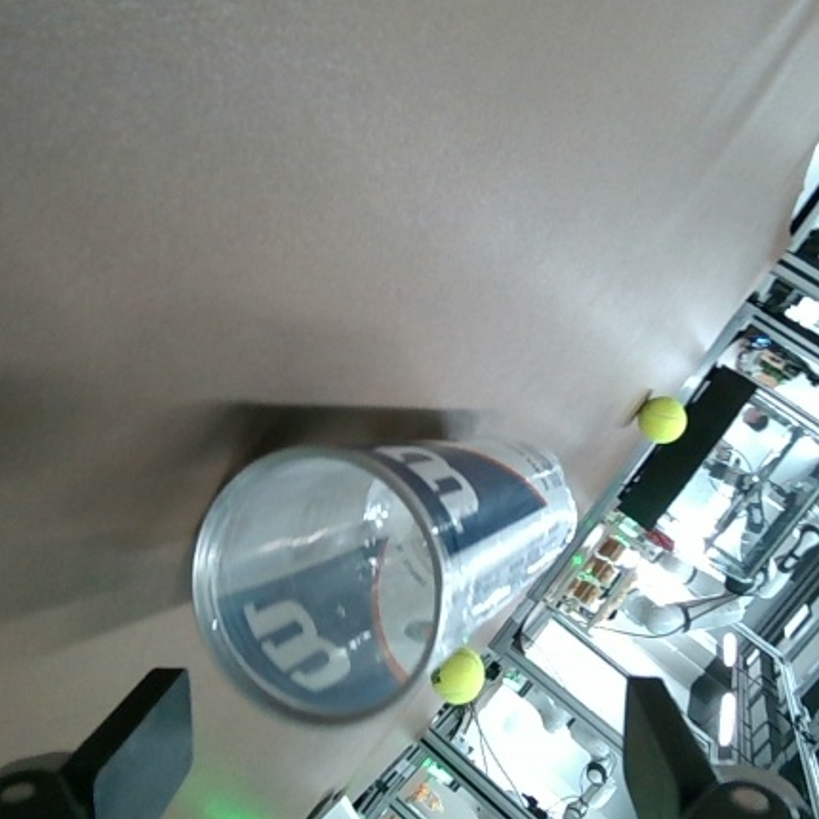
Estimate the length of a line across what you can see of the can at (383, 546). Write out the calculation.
Real size ~ 7.8 cm
Edges: (379, 448), (390, 705)
Apparent size = sqrt((390 - 379)**2 + (705 - 448)**2) = 257 px
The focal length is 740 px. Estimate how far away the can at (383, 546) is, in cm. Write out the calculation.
Distance = focal length * real size / apparent size = 740 * 7.8 / 257 = 22.5 cm
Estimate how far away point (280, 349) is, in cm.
18.9
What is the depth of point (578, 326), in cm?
43.2
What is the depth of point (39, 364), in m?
0.128
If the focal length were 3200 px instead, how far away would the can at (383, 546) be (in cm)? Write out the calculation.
Distance = focal length * real size / apparent size = 3200 * 7.8 / 257 = 97.1 cm
